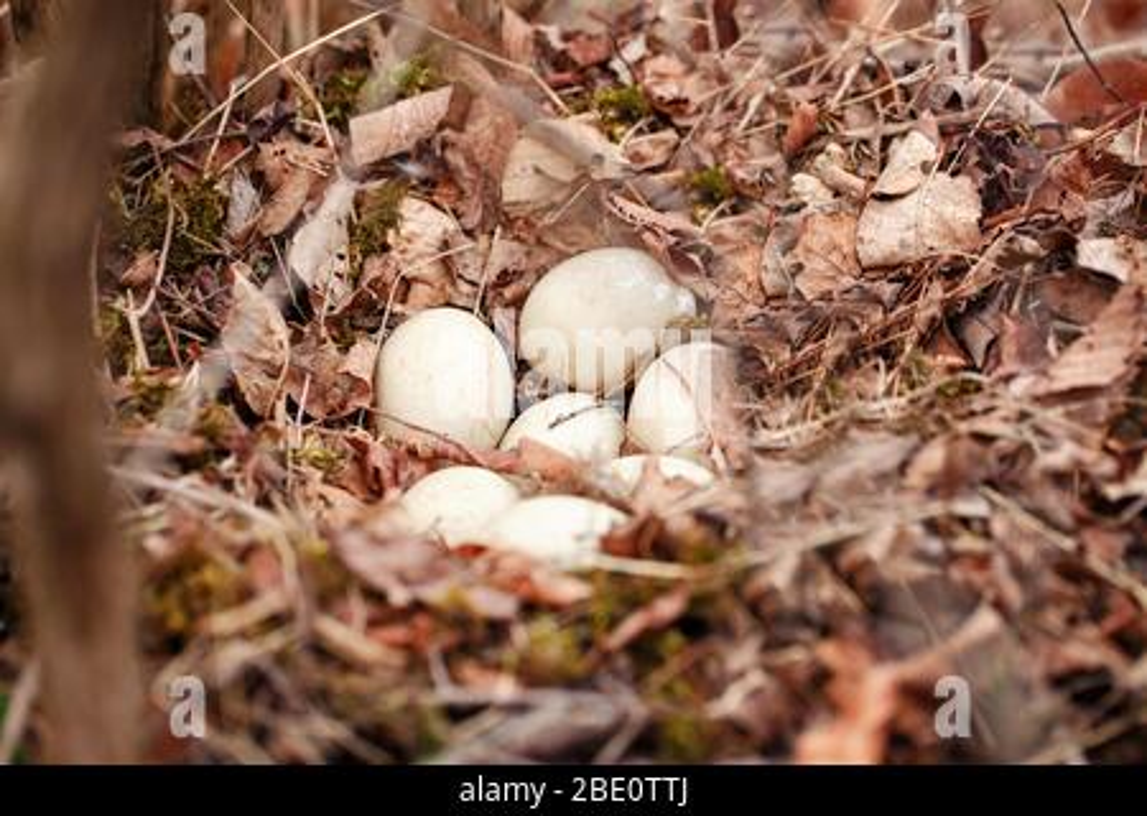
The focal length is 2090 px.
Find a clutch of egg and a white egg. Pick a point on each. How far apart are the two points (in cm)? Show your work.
Clutch of egg: pixel (582, 427), depth ≈ 72.2 cm
White egg: pixel (600, 317), depth ≈ 73.9 cm
Gap in the image plane ≈ 3.9 cm
Depth gap = 73.9 − 72.2 = 1.7 cm
Straight-line distance = √(gap in the image plane² + depth gap²) = √(3.9² + 1.7²) = 4.3 cm
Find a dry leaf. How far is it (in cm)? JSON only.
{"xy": [256, 342], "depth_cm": 73.2}
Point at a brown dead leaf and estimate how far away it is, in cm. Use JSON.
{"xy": [416, 569], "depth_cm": 59.6}
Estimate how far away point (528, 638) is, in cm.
58.4
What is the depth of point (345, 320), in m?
0.770
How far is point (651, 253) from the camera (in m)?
0.770
